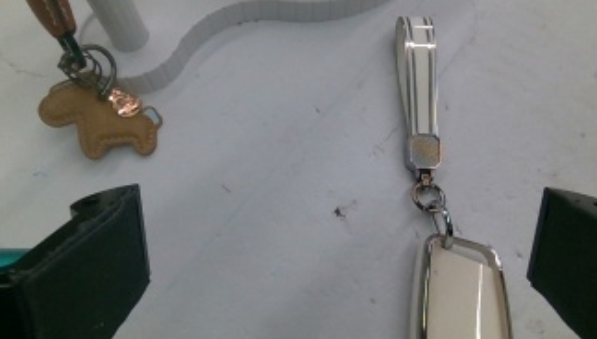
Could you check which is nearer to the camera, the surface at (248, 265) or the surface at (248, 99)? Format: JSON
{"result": "surface at (248, 265)"}

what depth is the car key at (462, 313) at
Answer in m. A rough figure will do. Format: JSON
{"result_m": 0.17}

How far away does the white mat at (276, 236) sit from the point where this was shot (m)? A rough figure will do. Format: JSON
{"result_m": 0.19}

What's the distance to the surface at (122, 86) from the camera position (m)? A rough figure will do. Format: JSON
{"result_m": 0.21}

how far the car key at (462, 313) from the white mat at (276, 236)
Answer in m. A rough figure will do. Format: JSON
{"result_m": 0.09}

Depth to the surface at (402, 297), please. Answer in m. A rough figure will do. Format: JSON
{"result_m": 0.18}

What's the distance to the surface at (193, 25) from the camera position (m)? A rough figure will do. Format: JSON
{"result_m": 0.22}

